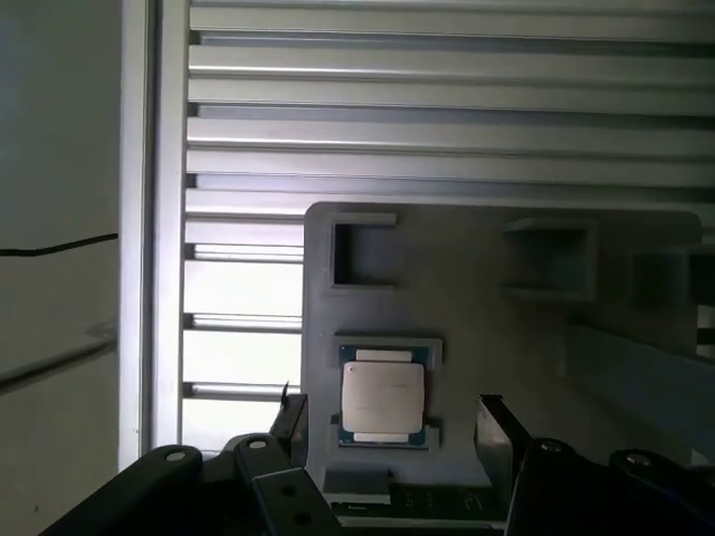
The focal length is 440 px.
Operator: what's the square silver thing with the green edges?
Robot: it's a computer processor chip with a metal lid.
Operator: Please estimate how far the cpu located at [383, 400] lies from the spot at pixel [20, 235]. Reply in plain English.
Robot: My estimate is 124.8 centimetres.
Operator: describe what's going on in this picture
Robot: a black two-fingered gripper is reaching in from the bottom of the view, over a grey holder with several raised slots. a square chip sits in one of the slots, and part of a green circuit board shows near the gripper. behind the holder is a ridged metal surface with bright light reflecting off it, and a dark cable is off to the left.
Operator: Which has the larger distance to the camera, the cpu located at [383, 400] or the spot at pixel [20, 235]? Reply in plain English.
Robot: The spot at pixel [20, 235] is the farther one.
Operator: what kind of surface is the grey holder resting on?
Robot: a ridged, slotted metal surface
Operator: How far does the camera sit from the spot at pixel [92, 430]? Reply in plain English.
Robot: Roughly 111.6 centimetres from the viewpoint.
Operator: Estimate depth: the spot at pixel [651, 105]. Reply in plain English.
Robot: Its depth is about 24.2 centimetres.
